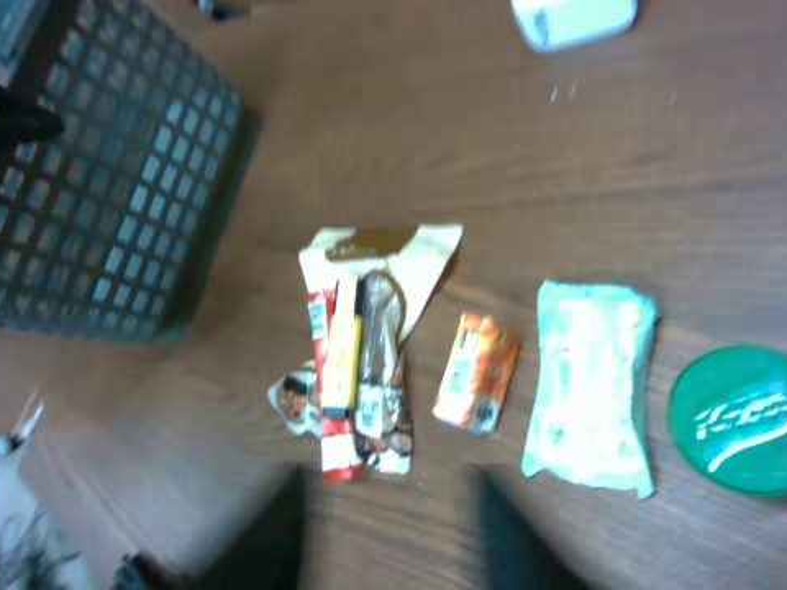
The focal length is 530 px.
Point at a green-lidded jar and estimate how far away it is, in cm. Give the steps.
Position in the image: (753, 412)
Edge pixels: (738, 491), (773, 351)
Size in pixels = √((773 − 738)² + (491 − 351)²) = 144 px
Physical size ≈ 6.3 cm
Depth = focal length × physical size / size in pixels = 530 × 6.3 / 144 = 23.2 cm
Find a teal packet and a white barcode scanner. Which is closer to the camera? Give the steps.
Teal packet: at (595, 318), depth ≈ 33.7 cm
White barcode scanner: at (559, 23), depth ≈ 42.8 cm
Depths: 33.7 < 42.8
Closer: teal packet
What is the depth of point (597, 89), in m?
0.422
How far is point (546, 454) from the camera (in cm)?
34.2
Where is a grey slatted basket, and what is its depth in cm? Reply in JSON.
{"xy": [86, 254], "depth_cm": 54.7}
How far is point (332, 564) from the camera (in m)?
0.435
